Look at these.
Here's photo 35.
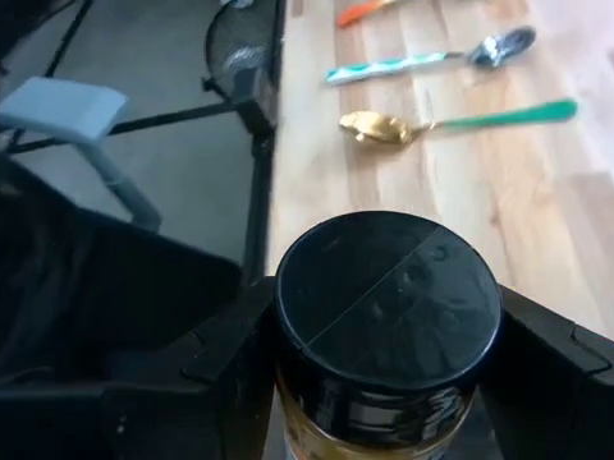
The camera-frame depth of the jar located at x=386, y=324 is 7.6 cm.
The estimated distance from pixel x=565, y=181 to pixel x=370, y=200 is 15.4 cm.
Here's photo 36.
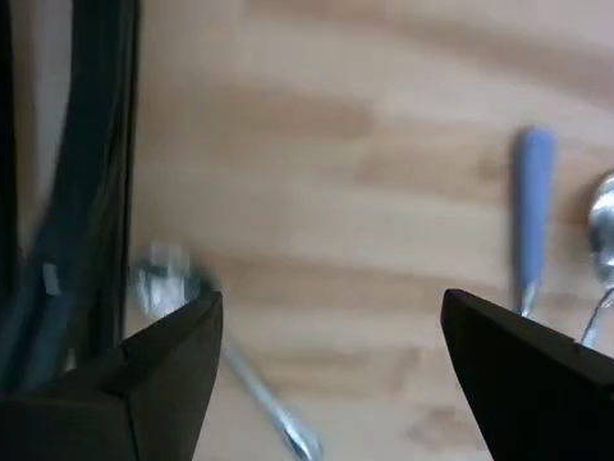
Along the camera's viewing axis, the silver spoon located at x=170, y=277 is 22.1 cm out.
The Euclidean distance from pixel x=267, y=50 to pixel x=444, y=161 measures 10.3 cm.
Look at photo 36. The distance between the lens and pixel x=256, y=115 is 20.0 cm.
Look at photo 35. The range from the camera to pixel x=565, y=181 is 30.7 cm.
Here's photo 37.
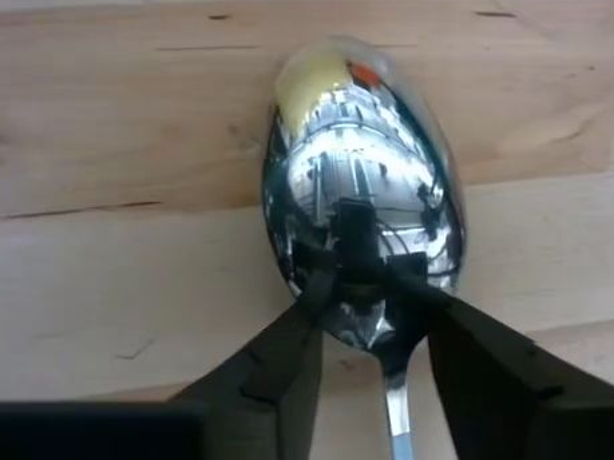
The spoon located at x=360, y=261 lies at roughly 8.7 cm from the camera.
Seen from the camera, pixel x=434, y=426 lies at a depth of 12.1 cm.
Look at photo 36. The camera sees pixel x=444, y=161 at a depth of 21.5 cm.
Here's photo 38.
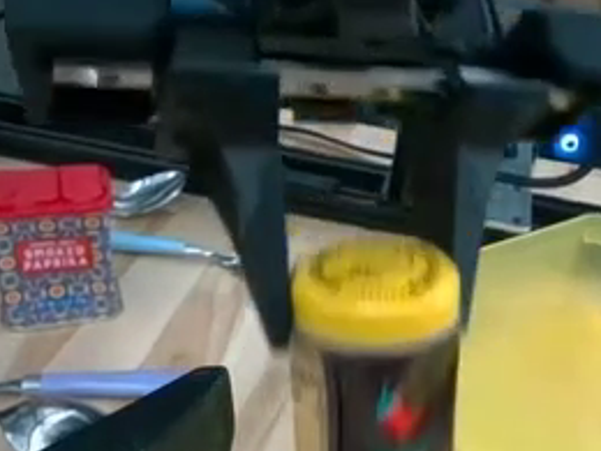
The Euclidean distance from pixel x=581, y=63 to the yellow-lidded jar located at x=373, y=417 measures 12.6 cm.
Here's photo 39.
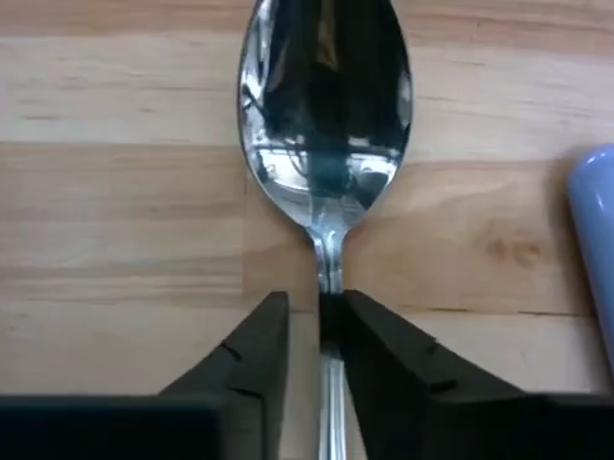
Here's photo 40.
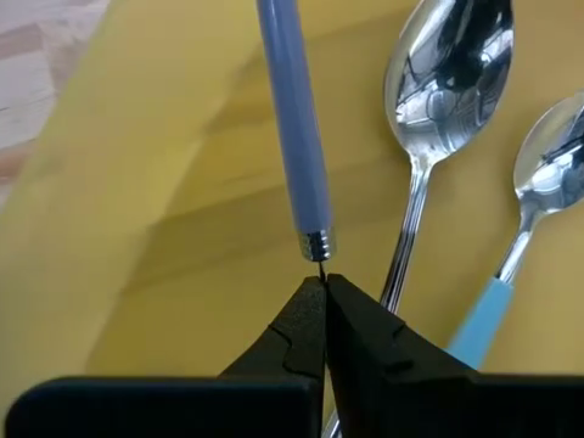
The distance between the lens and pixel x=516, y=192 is 13.5 cm.
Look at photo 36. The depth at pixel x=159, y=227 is 21.4 cm.
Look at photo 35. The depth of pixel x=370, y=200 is 35.1 cm.
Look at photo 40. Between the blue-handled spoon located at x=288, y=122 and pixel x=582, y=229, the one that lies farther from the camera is pixel x=582, y=229.
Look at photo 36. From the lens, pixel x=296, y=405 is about 25.9 cm away.
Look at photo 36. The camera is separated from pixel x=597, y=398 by 5.9 cm.
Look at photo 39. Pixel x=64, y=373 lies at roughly 11.5 cm from the camera.
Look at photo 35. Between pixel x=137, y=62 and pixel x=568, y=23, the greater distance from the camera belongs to pixel x=137, y=62.
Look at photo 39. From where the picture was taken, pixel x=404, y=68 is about 9.3 cm away.
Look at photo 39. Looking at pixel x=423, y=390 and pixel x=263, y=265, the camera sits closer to pixel x=423, y=390.
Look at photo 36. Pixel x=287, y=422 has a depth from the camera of 26.2 cm.
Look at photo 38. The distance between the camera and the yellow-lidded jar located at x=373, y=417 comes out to 20.3 cm.
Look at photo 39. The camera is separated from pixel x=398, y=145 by 9.5 cm.
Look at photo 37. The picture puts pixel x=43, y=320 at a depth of 10.4 cm.
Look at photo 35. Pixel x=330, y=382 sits 7.1 cm from the camera.
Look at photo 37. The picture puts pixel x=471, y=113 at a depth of 9.7 cm.
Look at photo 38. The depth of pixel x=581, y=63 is 22.9 cm.
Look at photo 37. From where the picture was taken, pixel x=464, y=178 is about 10.2 cm away.
